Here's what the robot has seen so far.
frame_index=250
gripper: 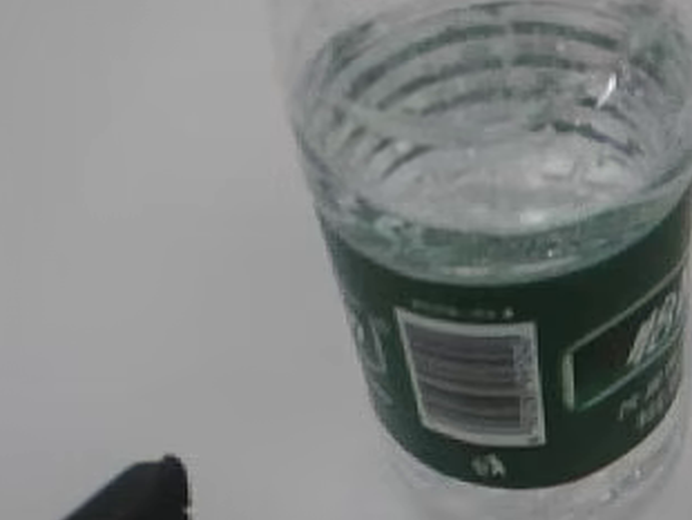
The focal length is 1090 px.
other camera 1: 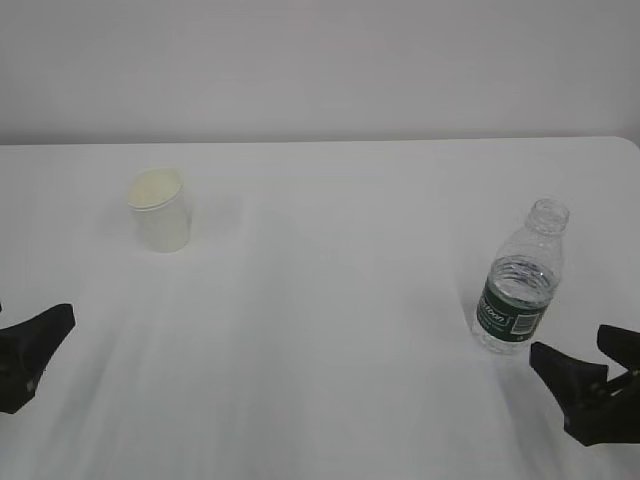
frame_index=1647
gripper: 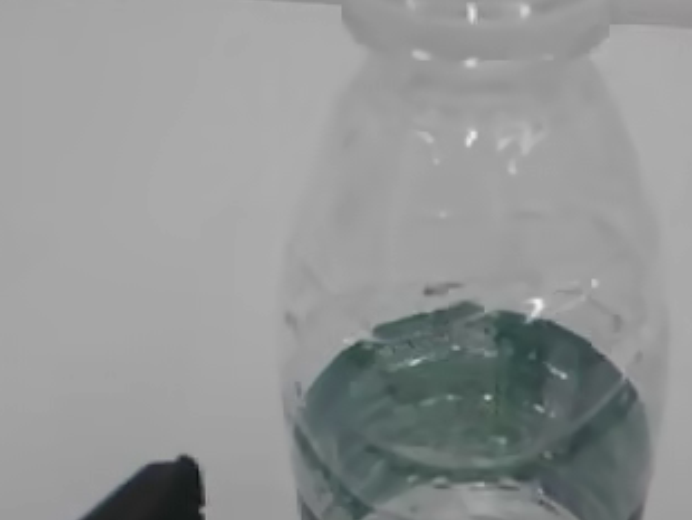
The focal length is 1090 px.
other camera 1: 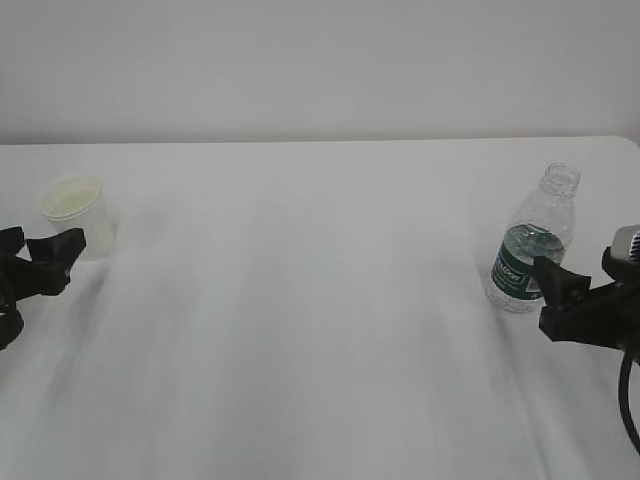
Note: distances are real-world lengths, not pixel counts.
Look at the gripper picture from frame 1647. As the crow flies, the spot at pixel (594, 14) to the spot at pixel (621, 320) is 22 centimetres.
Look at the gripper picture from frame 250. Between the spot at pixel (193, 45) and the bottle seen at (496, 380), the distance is 21 centimetres.
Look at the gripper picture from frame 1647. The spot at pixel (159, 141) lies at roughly 42 centimetres from the camera.
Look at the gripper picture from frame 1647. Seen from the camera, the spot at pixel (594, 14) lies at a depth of 49 centimetres.
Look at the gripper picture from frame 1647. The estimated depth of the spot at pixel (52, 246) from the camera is 37 centimetres.
